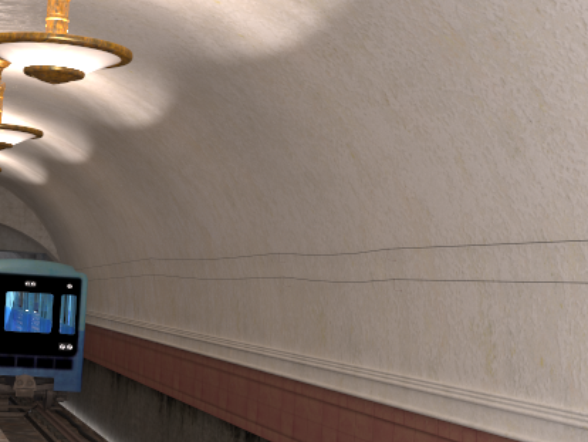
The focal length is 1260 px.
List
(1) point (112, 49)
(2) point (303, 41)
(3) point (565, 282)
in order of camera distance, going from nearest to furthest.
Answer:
(3) point (565, 282)
(1) point (112, 49)
(2) point (303, 41)

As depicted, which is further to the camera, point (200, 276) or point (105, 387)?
point (105, 387)

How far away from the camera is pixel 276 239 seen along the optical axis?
12153 millimetres

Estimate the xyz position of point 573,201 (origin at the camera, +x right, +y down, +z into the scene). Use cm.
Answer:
(150, -10, 699)

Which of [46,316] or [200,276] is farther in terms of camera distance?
[46,316]

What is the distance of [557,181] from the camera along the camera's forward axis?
7060mm

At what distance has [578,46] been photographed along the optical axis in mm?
6223

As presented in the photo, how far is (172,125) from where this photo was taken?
12934mm

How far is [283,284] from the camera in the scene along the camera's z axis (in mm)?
12304

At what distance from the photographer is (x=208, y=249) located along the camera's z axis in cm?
1474

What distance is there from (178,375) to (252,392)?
11.4ft

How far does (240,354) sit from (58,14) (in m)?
6.39

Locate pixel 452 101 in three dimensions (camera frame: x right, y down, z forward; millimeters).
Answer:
(935, -706, 7665)

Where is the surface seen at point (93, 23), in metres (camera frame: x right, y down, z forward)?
(-1.70, -1.67, 10.66)

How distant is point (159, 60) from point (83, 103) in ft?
11.5

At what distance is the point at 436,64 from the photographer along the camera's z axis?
7.51m

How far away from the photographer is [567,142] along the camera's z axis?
680cm

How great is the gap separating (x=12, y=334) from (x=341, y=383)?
13286 mm

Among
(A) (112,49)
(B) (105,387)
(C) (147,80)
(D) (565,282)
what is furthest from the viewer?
(B) (105,387)

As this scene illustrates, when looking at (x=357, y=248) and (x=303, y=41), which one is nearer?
(x=303, y=41)

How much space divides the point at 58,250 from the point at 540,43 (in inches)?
840

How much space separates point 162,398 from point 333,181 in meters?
8.53

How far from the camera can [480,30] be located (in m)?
6.85
